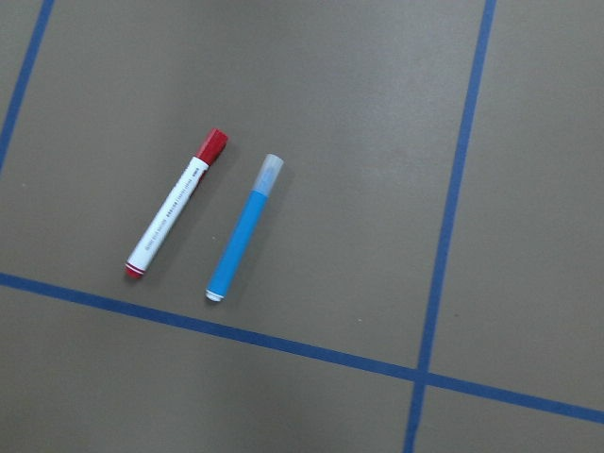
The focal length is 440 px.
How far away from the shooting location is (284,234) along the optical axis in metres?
0.380

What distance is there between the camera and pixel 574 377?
36.8 centimetres

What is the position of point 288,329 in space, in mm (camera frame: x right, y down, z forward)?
(-12, 89, 369)

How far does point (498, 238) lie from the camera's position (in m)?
0.383

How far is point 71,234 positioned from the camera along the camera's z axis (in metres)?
0.376

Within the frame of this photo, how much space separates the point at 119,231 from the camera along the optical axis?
37.7 cm

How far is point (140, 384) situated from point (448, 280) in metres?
0.275

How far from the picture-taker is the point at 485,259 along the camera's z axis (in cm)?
38.0

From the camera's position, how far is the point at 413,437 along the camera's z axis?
35.9 cm

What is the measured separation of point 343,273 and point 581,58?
304mm

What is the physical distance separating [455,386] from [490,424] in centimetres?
4.1

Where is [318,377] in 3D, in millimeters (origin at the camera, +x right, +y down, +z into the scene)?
(14, 127, 364)

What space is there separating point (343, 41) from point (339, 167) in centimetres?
12.0

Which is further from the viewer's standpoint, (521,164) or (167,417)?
(521,164)

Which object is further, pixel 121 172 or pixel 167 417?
pixel 121 172

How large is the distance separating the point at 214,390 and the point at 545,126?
37.4cm

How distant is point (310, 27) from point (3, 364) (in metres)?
0.397

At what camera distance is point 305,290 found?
0.373 meters

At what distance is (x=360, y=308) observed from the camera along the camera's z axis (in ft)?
1.222

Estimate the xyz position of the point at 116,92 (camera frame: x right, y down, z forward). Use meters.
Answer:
(-0.168, -0.121, 0.394)
